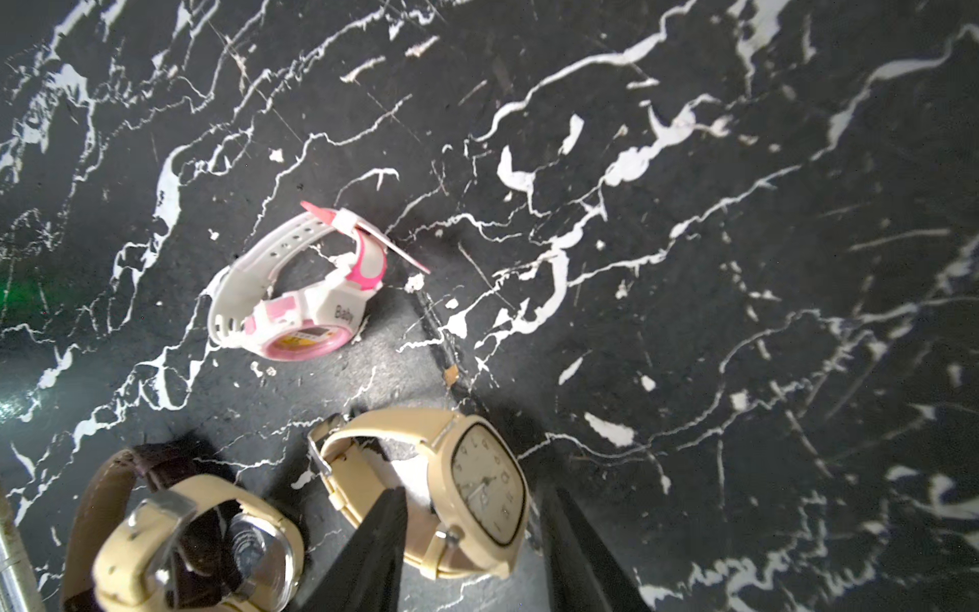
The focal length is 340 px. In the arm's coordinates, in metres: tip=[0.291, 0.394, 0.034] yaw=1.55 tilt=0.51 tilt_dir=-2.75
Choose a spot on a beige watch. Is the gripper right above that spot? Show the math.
Beige watch: pixel (487, 487)
Spot straight below the gripper: (479, 504)
Offset right in the image ≈ 0.002 m
Offset up in the image ≈ 0.004 m
Image right, in the arm's axes = (cos(yaw), sin(yaw)) = (cos(1.55), sin(1.55)) = (0.021, 1.000)
Image up, in the arm's axes = (-sin(yaw), cos(yaw)) = (-1.000, 0.021)
Move = offset right · image right + offset up · image up = 0.002 · (0.021, 1.000) + 0.004 · (-1.000, 0.021) = (-0.004, 0.002) m
Target = tip + move = (0.291, 0.394) + (-0.004, 0.002) = (0.287, 0.396) m
Distance to move = √((-0.004)² + 0.002²) = 0.004 m
Lined up (within 0.02 m)? 0.004 < 0.02, so yes
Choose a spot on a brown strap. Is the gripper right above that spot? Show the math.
Brown strap: pixel (202, 546)
Spot straight below the gripper: (479, 504)
Offset right in the image ≈ -0.111 m
Offset up in the image ≈ -0.035 m
Image right, in the arm's axes = (cos(yaw), sin(yaw)) = (cos(1.55), sin(1.55)) = (0.021, 1.000)
Image up, in the arm's axes = (-sin(yaw), cos(yaw)) = (-1.000, 0.021)
Move = offset right · image right + offset up · image up = -0.111 · (0.021, 1.000) + (-0.035) · (-1.000, 0.021) = (0.033, -0.112) m
Target = tip + move = (0.291, 0.394) + (0.033, -0.112) = (0.324, 0.282) m
Distance to move = √(0.033² + (-0.112)²) = 0.117 m
Lined up (within 0.02 m)? 0.117 ≥ 0.02, so no
